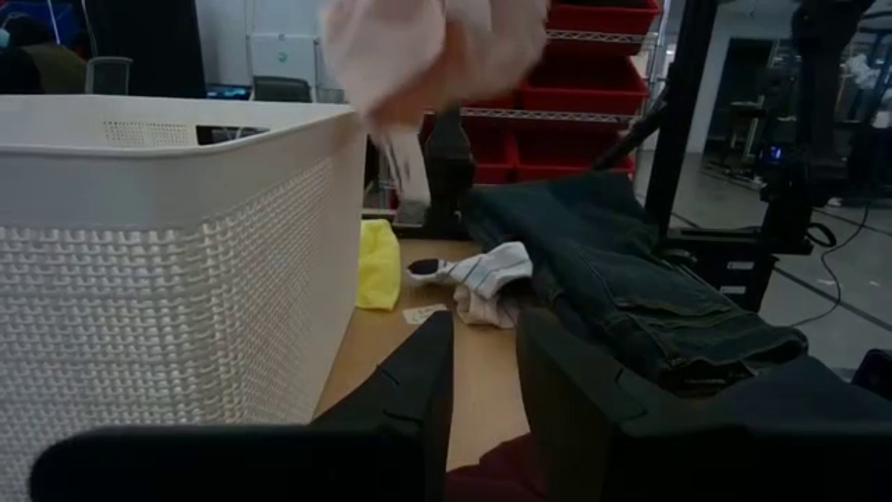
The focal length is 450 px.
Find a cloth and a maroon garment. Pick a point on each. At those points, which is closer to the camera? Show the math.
Cloth: at (379, 280), depth ≈ 55.2 cm
Maroon garment: at (506, 480), depth ≈ 28.1 cm
Depths: 28.1 < 55.2
Closer to the camera: maroon garment
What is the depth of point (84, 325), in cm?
17.4
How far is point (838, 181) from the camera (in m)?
0.72
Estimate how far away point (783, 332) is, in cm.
40.4
